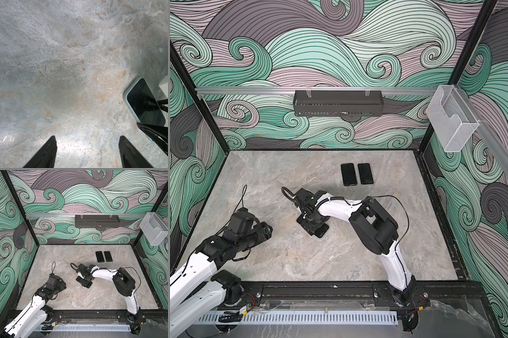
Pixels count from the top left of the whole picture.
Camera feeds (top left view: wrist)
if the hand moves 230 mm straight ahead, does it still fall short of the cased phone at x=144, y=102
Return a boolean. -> False
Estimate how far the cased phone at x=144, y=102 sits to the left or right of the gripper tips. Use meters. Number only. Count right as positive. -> 0.140
